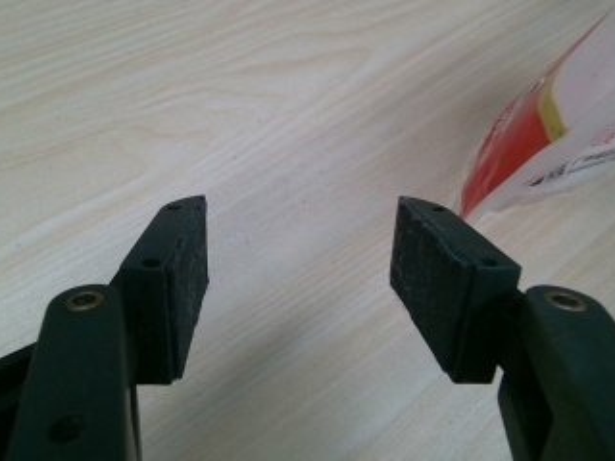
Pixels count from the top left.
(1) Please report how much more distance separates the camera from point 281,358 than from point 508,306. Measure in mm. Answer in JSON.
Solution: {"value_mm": 57}
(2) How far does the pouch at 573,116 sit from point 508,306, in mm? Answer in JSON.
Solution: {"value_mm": 63}
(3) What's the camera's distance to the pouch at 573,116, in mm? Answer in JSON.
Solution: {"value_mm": 113}
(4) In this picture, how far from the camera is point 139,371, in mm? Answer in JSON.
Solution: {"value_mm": 79}
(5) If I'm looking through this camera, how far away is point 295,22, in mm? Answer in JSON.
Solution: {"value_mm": 213}
